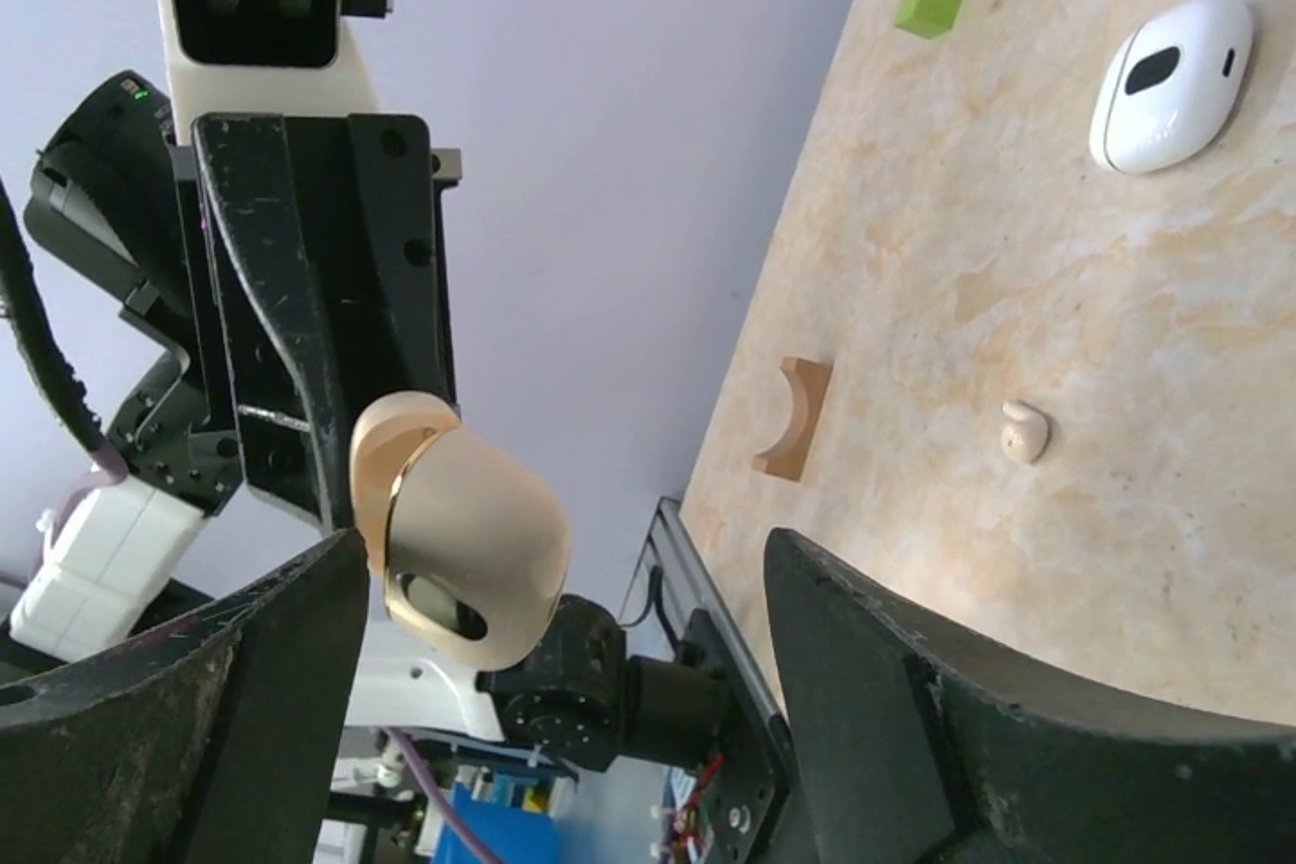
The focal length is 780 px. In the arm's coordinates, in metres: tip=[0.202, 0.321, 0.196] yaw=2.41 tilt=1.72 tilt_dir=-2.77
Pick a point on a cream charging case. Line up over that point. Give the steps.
Cream charging case: pixel (1174, 76)
Going straight down, the gripper lands at: (568, 544)
Offset right in the picture ≈ 0.148 m
Offset up in the picture ≈ 0.138 m
Picture right, in the arm's axes = (cos(yaw), sin(yaw)) = (cos(2.41), sin(2.41)) = (-0.744, 0.668)
Picture up, in the arm's axes = (-sin(yaw), cos(yaw)) = (-0.668, -0.744)
Move = offset right · picture right + offset up · picture up = 0.148 · (-0.744, 0.668) + 0.138 · (-0.668, -0.744) = (-0.202, -0.004) m
Target = tip + move = (0.202, 0.321) + (-0.202, -0.004) = (0.000, 0.317) m
Length of the move = √((-0.202)² + (-0.004)²) = 0.202 m
Already lined up (within 0.02 m)? 0.202 ≥ 0.02, so no
